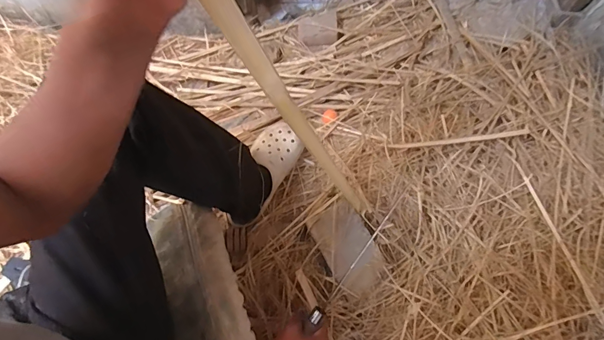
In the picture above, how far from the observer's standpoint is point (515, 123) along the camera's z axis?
0.808 meters

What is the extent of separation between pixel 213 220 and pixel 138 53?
0.467 meters

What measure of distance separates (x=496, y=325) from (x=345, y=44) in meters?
0.715

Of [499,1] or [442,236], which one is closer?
[442,236]

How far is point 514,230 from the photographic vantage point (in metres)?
0.718

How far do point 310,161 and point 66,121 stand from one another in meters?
0.621

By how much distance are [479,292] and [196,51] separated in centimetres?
86.9

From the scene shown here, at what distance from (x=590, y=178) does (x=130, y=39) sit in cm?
83.2

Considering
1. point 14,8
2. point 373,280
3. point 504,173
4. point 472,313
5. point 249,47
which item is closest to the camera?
point 249,47

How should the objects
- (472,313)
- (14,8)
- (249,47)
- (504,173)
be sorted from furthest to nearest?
(14,8) > (504,173) > (472,313) > (249,47)

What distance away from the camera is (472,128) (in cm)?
83.7

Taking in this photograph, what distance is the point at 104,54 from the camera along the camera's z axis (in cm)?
24.0

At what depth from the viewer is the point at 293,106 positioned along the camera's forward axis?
16.23 inches

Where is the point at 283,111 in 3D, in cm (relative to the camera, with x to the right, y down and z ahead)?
(-2.0, -6.4, 40.5)

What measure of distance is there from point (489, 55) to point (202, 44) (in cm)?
74.3

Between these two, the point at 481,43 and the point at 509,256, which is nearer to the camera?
the point at 509,256

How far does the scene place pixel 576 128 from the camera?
77.3cm

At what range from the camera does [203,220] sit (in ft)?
2.178

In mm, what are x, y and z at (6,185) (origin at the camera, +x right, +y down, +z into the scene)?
(-242, 13, 300)

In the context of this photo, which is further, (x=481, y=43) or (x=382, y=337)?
(x=481, y=43)

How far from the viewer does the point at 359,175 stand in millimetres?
847

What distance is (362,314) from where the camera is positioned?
0.689 meters

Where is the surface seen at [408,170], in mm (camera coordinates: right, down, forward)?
(238, 2, 817)
